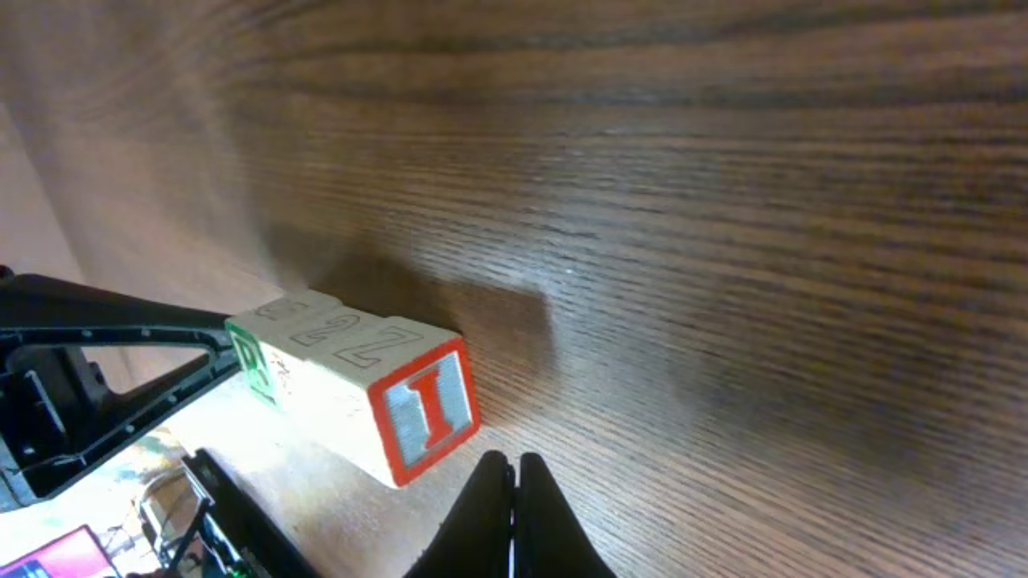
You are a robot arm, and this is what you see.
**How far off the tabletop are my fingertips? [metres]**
0.03 metres

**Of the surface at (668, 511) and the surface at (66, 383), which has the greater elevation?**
the surface at (66, 383)

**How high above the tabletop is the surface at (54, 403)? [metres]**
0.08 metres

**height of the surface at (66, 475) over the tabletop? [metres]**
0.09 metres

